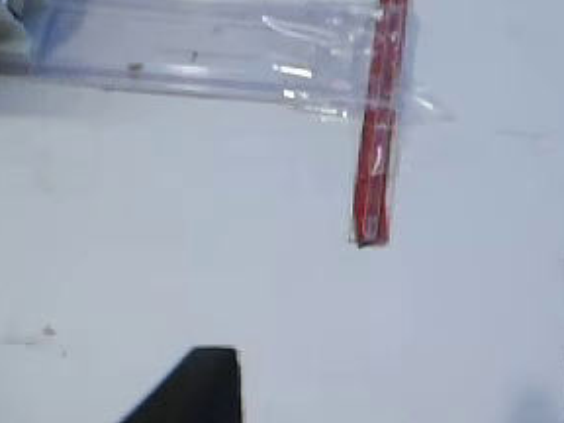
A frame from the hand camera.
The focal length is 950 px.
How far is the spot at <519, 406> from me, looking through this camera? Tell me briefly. Somewhere near 275 mm.
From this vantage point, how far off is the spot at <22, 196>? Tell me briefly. 318 mm or so.
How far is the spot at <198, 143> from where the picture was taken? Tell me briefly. 319 mm from the camera.
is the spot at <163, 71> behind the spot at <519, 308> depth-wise yes
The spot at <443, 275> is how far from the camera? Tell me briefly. Around 292 mm.
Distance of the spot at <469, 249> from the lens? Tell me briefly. Close to 295 mm.
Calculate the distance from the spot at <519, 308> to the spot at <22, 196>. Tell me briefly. About 161 mm apart.
